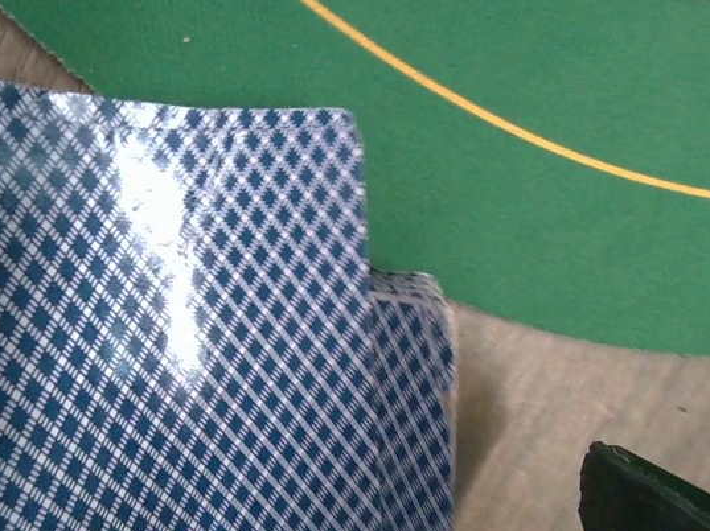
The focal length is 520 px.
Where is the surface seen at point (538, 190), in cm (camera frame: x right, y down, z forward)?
(3.8, -1.5, 10.9)

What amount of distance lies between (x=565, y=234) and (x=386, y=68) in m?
0.050

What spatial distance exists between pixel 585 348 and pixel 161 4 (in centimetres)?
11.0

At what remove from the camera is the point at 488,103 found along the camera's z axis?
105 mm

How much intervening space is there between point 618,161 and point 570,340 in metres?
0.039

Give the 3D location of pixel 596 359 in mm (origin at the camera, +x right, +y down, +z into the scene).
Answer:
(55, 21, 117)

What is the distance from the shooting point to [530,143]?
0.352ft

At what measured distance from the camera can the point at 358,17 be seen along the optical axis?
0.324 ft

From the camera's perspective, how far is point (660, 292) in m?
0.116

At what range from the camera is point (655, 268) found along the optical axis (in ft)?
0.379

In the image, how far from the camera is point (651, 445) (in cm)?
12.3

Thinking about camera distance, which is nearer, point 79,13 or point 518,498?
point 79,13

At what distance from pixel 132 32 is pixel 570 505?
13.6 centimetres

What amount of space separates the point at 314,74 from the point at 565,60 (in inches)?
2.00

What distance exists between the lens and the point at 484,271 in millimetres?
108

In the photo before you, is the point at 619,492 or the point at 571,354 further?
the point at 571,354

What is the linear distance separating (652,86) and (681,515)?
8.5 cm

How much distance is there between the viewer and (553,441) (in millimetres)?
118

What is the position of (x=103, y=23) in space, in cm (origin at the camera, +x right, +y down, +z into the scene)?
(-4.4, -4.3, 9.1)

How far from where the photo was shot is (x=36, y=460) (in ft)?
0.201

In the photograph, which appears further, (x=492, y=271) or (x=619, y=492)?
(x=492, y=271)
